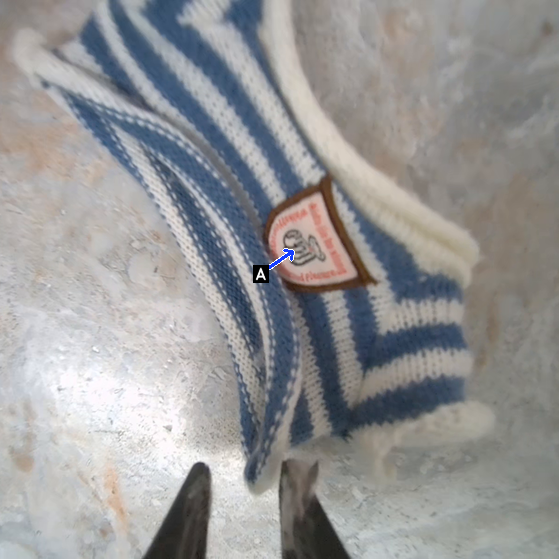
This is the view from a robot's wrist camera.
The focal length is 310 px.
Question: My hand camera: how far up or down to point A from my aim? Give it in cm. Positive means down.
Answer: -5.3

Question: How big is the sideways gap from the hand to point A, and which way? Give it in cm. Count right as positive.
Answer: 2.0

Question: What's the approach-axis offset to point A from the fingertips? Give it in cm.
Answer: 4.3

